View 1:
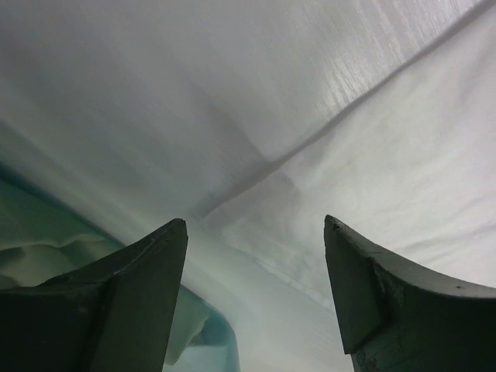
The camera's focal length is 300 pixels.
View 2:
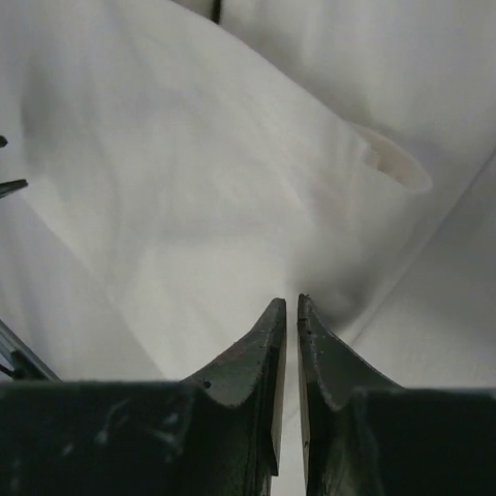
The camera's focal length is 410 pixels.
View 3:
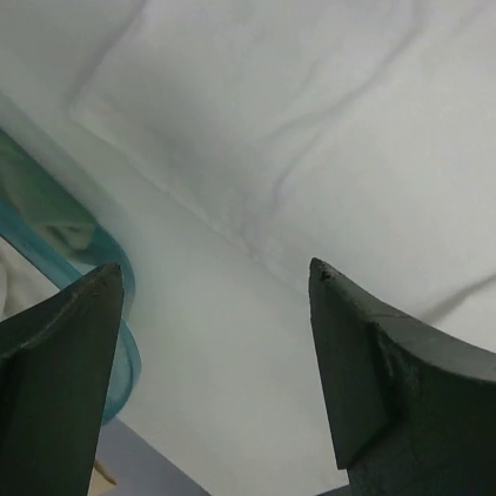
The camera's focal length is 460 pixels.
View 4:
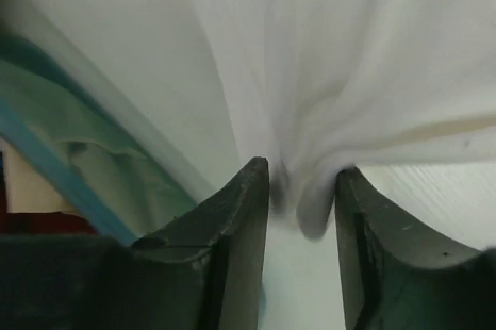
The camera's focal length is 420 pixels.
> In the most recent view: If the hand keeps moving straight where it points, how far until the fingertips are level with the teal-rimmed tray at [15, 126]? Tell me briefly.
Looks like 2.4 inches.
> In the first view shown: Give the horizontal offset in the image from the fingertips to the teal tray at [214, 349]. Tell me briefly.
Should be 1.1 inches left.
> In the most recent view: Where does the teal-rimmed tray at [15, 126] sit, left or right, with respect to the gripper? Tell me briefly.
Left for the teal-rimmed tray at [15, 126].
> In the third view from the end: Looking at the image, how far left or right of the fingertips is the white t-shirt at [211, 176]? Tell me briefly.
Just about 1.5 inches left.
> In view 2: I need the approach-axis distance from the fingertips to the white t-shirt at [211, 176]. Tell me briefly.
Roughly 2.5 inches ahead of the tips.
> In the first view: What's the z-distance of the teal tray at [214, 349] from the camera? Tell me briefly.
Approximately 8.7 inches.
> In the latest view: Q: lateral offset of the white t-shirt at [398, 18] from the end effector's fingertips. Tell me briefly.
Looks like 1.9 inches right.
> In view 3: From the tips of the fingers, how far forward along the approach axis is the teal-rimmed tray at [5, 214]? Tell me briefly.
Approx. 2.8 inches.
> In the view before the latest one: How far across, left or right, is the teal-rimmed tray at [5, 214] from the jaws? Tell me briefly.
Close to 4.2 inches left.
